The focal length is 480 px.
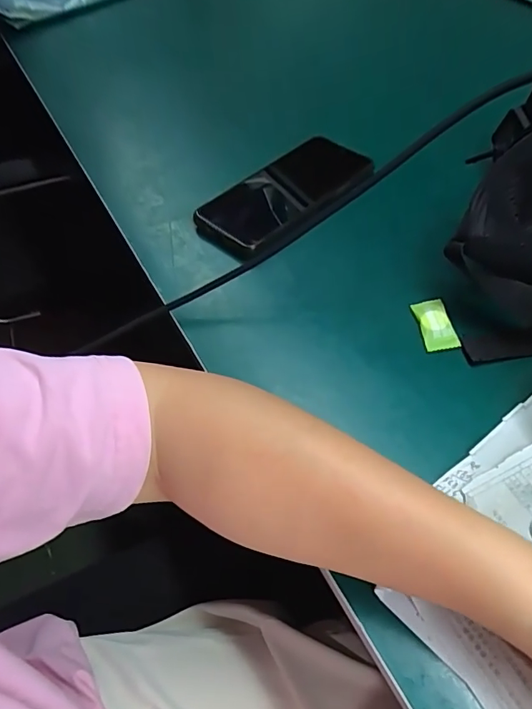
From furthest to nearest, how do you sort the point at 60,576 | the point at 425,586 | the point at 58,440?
1. the point at 60,576
2. the point at 58,440
3. the point at 425,586

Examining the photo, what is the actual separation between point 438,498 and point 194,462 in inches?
4.91

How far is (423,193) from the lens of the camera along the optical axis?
0.493 metres

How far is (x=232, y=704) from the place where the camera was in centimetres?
35.2

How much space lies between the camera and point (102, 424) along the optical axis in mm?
238

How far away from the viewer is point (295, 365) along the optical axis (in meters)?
0.367

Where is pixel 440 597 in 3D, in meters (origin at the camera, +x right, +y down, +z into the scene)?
(0.080, 0.112, 0.200)

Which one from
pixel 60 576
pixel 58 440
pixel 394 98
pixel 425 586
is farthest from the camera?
pixel 394 98

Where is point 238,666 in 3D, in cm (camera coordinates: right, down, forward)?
(-2.4, 27.8, 37.7)

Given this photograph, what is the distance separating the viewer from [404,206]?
1.618 ft

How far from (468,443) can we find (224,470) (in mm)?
158

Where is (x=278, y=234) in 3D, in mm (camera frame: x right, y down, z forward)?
(10, -89, 405)

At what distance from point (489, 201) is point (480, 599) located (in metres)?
0.267

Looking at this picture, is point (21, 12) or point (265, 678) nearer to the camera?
point (265, 678)

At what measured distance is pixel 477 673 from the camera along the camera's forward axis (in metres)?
0.212

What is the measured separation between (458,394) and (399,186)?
275 mm

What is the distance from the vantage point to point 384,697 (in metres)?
0.347

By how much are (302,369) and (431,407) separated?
3.86 inches

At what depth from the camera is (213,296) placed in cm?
39.5

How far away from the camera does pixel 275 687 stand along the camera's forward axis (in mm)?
358

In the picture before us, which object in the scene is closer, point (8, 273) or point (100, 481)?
point (100, 481)

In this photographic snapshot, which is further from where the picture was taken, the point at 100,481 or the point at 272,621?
the point at 272,621

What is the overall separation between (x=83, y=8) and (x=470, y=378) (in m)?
0.839
